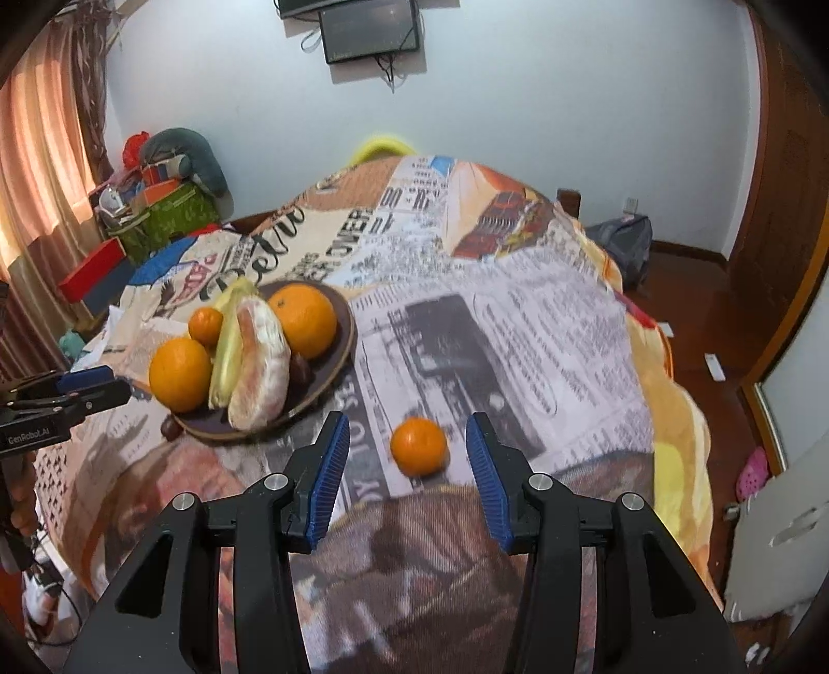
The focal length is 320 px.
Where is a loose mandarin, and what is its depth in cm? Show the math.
Location: (418, 446)
Opposite edges: (391, 456), (446, 437)
Size in pixels = sqrt((446 - 391)**2 + (456 - 437)**2) = 58 px
True size ~ 3.4 cm
Distance = focal length * true size / size in pixels = 320 * 3.4 / 58 = 18.8 cm
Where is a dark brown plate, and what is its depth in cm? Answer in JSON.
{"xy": [342, 358], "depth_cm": 24.4}
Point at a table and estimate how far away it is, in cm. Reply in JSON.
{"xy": [518, 337], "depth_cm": 26.5}
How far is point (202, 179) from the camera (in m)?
1.26
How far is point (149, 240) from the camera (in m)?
1.17
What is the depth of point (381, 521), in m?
0.16
